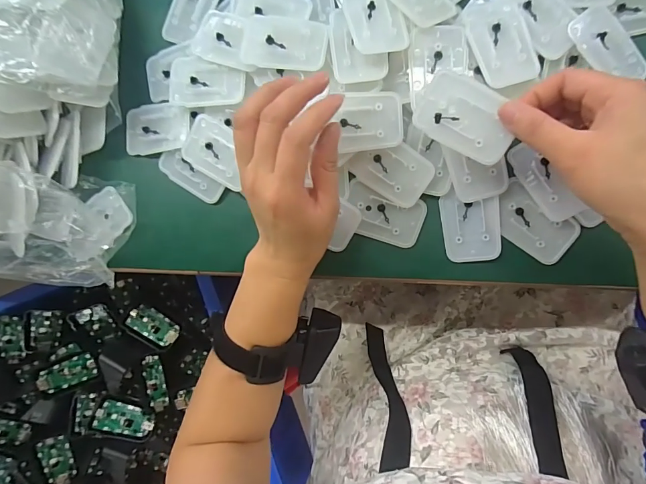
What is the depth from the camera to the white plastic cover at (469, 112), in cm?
26.0
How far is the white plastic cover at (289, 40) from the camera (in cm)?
30.5
